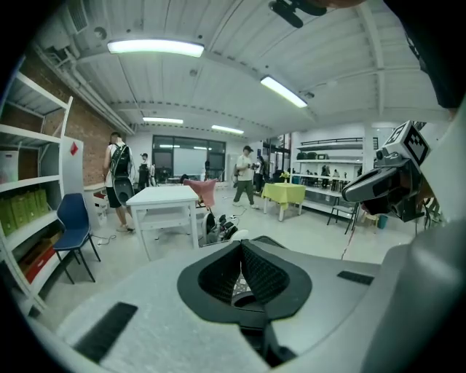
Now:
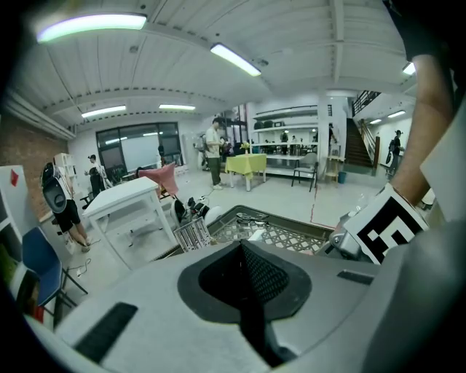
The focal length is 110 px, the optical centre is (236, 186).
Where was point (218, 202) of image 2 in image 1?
[247, 225]
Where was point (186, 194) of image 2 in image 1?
[220, 210]
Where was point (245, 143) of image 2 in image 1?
[286, 172]
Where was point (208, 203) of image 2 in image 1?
[238, 224]
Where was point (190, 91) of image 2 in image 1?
[240, 116]
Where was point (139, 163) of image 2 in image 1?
[185, 170]
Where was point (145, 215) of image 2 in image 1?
[179, 219]
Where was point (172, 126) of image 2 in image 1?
[221, 145]
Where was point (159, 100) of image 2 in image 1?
[212, 121]
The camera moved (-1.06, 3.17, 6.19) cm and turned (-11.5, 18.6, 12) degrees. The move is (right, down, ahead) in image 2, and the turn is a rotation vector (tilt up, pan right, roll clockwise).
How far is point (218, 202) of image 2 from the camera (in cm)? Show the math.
In image 1: (247, 225)
Lens distortion: small
Corrected for the turn = (247, 225) rotated by (11.5, -18.6, -12) degrees = (217, 202)
Disparity in x = 217 − 218 = -1 px, too small to triangulate
Depth by eye ≈ 205.5 cm
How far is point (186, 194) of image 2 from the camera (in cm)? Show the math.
In image 1: (220, 210)
Lens distortion: small
Corrected for the turn = (220, 210) rotated by (11.5, -18.6, -12) degrees = (185, 196)
Disparity in y = 196 − 194 = 2 px, too small to triangulate
Depth by eye ≈ 247.8 cm
